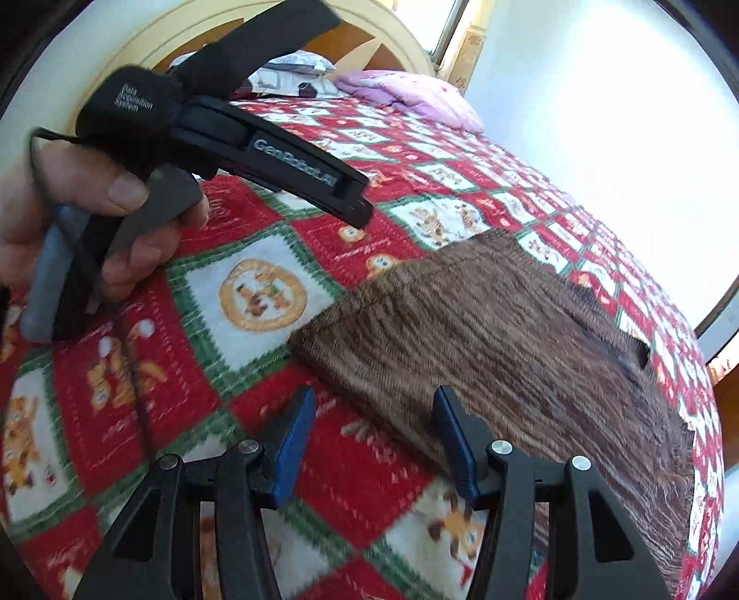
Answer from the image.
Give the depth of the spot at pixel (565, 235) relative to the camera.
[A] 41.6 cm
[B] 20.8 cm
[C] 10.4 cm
A
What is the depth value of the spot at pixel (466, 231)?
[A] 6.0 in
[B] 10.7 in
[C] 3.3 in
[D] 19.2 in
B
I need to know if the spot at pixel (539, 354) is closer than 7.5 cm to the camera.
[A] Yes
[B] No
B
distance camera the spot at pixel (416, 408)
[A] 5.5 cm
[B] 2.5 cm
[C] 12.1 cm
C
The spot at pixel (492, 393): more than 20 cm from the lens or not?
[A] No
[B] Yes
A
